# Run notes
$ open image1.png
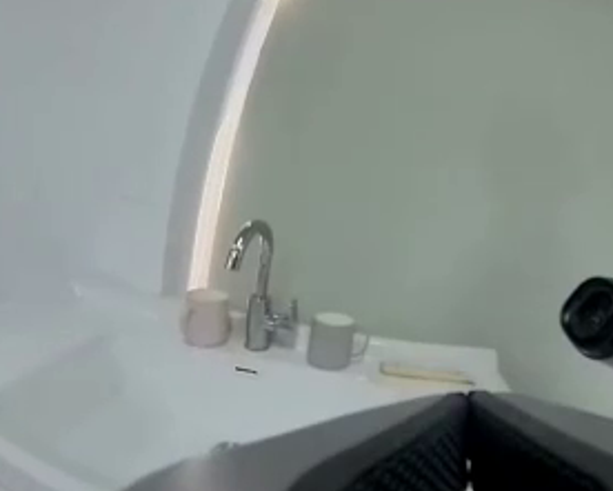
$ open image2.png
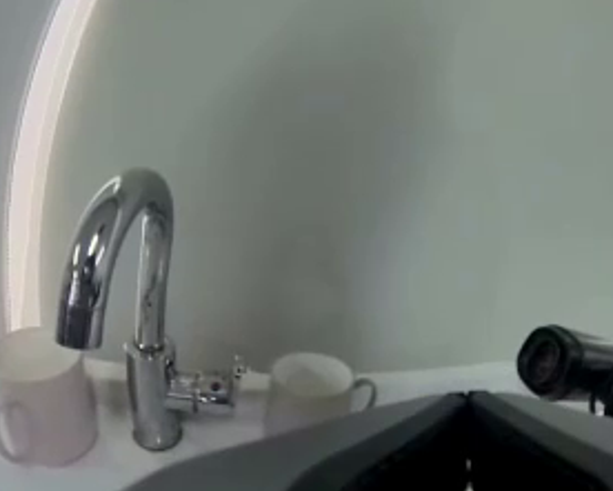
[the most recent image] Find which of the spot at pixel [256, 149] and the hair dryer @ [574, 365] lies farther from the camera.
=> the spot at pixel [256, 149]
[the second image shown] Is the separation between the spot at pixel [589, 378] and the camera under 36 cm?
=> yes
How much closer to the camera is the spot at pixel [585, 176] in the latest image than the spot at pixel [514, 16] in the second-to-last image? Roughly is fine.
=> 12 cm
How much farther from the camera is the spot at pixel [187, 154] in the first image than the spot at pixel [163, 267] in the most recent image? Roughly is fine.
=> 49 cm
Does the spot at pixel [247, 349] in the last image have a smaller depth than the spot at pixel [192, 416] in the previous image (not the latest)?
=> yes
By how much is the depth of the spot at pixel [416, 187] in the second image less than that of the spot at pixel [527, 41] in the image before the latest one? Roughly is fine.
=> 16 cm
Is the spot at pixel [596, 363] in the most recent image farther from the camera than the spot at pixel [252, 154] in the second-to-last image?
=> no
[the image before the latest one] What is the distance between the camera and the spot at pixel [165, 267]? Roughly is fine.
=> 79 cm
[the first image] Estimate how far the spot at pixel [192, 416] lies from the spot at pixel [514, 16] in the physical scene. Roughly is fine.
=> 122 cm
